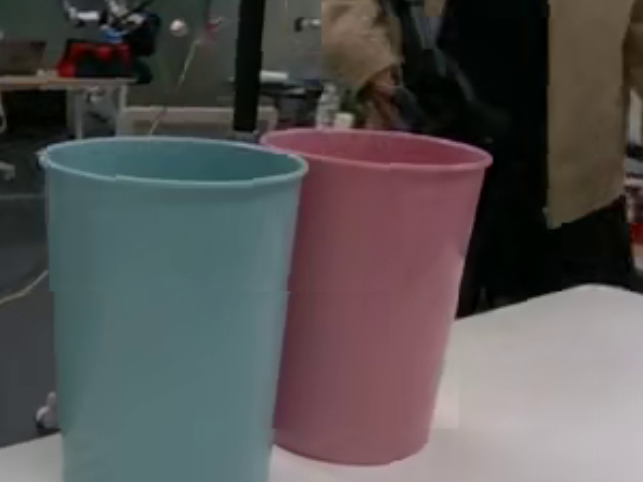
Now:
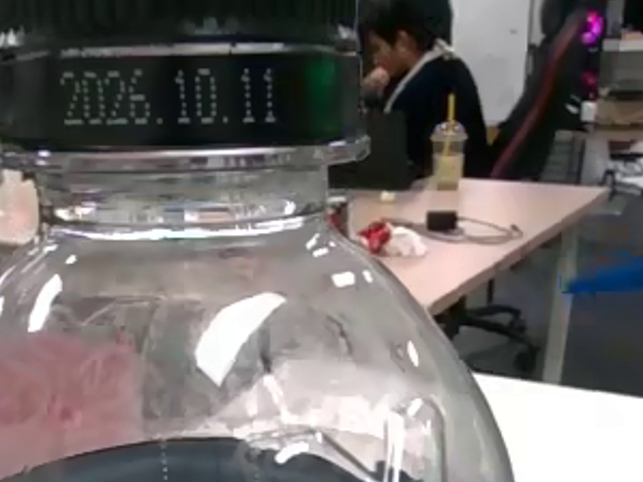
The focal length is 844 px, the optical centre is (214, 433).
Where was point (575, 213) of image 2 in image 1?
out of view
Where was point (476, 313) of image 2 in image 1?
out of view
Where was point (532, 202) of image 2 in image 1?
out of view
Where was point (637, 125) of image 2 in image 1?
out of view
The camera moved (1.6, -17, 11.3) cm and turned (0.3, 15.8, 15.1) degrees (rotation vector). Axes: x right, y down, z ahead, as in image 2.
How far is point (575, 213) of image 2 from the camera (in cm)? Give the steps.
Match in image 1: out of view, so can't triangulate
Depth by eye: about 199.7 cm
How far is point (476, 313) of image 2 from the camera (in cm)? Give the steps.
Match in image 1: out of view, so can't triangulate
Depth by eye: about 326.9 cm
